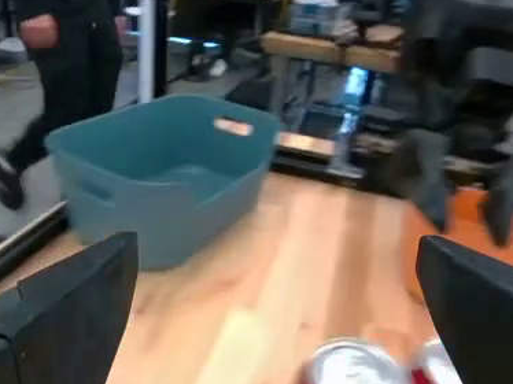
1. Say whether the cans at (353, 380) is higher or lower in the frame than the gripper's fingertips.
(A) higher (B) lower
B
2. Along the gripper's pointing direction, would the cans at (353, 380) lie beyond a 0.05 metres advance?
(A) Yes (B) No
A
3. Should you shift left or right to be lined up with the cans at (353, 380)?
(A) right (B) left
A
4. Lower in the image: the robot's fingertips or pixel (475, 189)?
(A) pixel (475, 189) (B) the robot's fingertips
B
